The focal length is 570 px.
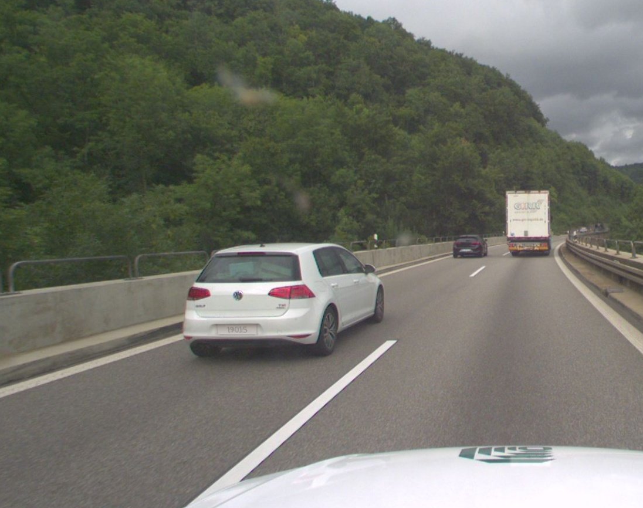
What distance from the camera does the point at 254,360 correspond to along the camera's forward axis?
6.10m

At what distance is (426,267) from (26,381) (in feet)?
64.6

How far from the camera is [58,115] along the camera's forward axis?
60.4 m

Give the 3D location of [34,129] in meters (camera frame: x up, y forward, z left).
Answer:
(10.86, 59.17, 23.48)

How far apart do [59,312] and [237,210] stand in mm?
45634

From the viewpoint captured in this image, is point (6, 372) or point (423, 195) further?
point (423, 195)

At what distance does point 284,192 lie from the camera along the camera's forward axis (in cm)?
5654

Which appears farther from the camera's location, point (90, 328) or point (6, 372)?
point (90, 328)

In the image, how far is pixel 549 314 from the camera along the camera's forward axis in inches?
385

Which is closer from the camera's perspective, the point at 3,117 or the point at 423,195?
the point at 3,117

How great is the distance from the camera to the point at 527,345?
7299mm

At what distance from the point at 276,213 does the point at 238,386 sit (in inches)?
1945

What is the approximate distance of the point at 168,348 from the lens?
624 cm

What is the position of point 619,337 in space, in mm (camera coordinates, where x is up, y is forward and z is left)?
(-1189, 7222, -4106)

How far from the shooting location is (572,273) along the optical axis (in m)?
19.2

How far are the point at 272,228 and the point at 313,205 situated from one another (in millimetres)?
13909

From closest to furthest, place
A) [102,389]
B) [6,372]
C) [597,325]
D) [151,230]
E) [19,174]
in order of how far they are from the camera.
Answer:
[102,389] < [6,372] < [597,325] < [151,230] < [19,174]

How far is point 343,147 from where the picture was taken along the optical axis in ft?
222

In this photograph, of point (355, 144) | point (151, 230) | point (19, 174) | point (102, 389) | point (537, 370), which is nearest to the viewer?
point (537, 370)

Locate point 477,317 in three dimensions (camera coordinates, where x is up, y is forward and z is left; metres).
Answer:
(-1.15, 10.06, -2.81)

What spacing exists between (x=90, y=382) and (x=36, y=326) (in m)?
2.05

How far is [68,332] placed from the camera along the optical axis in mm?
9302

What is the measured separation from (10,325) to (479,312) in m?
6.80
